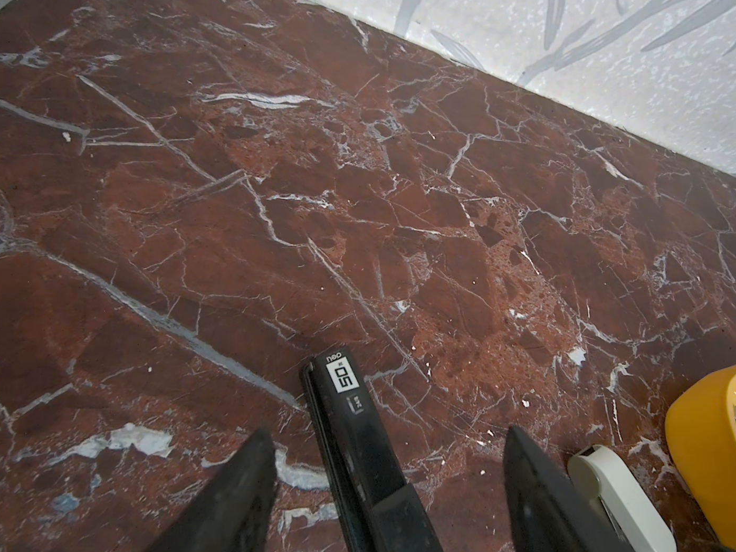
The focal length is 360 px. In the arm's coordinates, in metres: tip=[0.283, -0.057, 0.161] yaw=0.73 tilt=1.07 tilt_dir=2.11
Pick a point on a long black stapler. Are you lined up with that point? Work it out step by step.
Long black stapler: at (360, 451)
Going straight down, the gripper lands at: (301, 473)
Gap right in the picture ≈ 0.024 m
Gap up in the picture ≈ 0.008 m
Picture right, in the arm's axes = (cos(yaw), sin(yaw)) = (cos(0.73), sin(0.73)) = (0.745, 0.667)
Picture up, in the arm's axes = (-sin(yaw), cos(yaw)) = (-0.667, 0.745)
Move = gap right × picture right + gap up × picture up = 0.024 × (0.745, 0.667) + 0.008 × (-0.667, 0.745) = (0.013, 0.022) m
Target = tip + move = (0.283, -0.057) + (0.013, 0.022) = (0.296, -0.035) m
Length of the move = √(0.013² + 0.022²) = 0.026 m
Lined up (within 0.02 m)? 0.026 ≥ 0.02, so no
